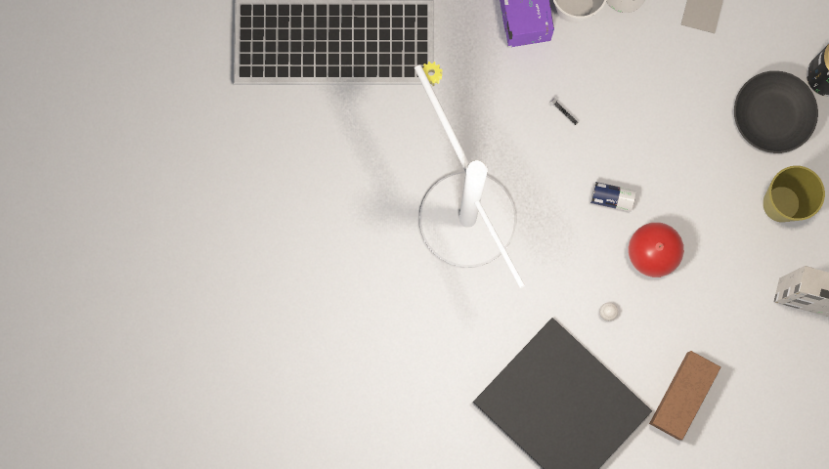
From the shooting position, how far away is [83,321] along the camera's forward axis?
8.116 feet

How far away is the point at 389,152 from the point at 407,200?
7.7cm

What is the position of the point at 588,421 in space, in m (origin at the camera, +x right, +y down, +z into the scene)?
(0.252, 0.272, 2.425)

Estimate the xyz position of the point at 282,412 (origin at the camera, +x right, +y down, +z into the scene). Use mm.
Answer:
(-195, 262, 2455)

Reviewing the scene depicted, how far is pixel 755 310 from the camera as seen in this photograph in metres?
2.47

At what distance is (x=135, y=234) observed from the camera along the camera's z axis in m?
2.49

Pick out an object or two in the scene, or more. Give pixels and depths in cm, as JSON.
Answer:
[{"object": "keyboard", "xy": [331, 41], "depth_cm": 250.8}, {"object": "box", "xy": [684, 395], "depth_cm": 241.3}]

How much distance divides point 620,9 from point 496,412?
2.077 ft

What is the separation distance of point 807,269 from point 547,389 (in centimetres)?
41.1

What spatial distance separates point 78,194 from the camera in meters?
2.50

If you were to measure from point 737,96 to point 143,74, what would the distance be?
35.12 inches

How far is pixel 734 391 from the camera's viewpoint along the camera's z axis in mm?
2454

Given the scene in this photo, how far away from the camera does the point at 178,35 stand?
2.53 metres

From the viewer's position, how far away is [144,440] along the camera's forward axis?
2451mm

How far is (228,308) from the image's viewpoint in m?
2.48
